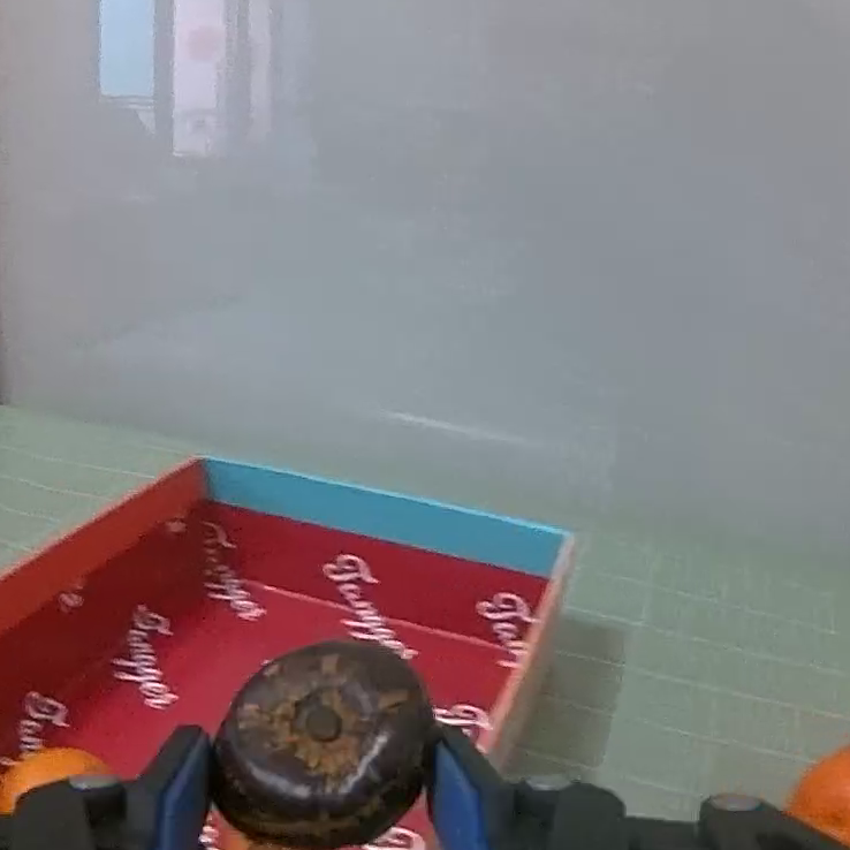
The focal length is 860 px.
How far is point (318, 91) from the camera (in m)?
0.464
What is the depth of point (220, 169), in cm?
51.4
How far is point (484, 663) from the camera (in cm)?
33.3
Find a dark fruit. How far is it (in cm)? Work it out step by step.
Location: (325, 740)
Edges: (223, 722), (424, 765)
Apparent size = √((424 − 223)² + (765 − 722)²) = 206 px
Real size ≈ 3.0 cm
Distance from the camera = focal length × real size ÷ apparent size = 860 × 3.0 ÷ 206 = 12.5 cm
